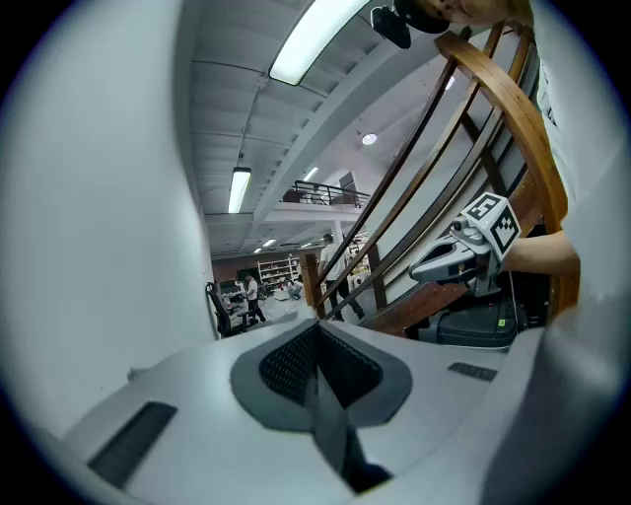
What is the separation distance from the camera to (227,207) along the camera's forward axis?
2.736 metres

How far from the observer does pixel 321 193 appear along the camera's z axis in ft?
16.582

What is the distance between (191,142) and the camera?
105.4 centimetres

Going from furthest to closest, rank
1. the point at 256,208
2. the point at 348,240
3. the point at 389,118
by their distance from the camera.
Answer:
the point at 389,118
the point at 256,208
the point at 348,240

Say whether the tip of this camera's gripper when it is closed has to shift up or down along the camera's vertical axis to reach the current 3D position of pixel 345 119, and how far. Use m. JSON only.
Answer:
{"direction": "up", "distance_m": 1.232}

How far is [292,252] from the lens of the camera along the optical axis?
677.1cm

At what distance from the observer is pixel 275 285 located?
6195mm

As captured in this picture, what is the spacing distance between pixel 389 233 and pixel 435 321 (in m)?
1.870

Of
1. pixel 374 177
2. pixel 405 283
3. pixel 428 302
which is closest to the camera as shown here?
pixel 428 302

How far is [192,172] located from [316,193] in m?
3.764

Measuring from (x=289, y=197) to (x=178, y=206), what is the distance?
3.453m

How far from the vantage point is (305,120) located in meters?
1.233

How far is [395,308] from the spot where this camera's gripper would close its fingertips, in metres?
1.129

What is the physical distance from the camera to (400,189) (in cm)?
223.6

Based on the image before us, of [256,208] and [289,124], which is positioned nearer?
[289,124]

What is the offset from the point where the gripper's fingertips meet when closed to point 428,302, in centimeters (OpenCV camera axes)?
(72.3, 28.8, 68.0)

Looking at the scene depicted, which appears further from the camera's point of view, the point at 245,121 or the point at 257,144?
the point at 257,144

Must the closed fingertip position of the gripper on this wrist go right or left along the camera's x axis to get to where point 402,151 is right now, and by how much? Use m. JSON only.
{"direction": "right", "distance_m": 0.524}

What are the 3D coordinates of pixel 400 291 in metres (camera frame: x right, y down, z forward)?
(1.408, 0.691, 2.185)

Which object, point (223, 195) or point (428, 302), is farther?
point (223, 195)

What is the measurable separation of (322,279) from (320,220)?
2.977 m

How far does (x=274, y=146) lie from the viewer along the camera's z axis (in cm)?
151.0

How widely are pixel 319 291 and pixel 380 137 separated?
6.166m

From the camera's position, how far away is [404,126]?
4011 millimetres

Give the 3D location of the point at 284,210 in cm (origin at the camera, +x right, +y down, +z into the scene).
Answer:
(-77.0, -99.3, 370.4)

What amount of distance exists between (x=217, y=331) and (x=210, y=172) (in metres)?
2.398

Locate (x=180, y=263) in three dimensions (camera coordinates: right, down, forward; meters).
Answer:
(-0.995, 0.109, 0.888)
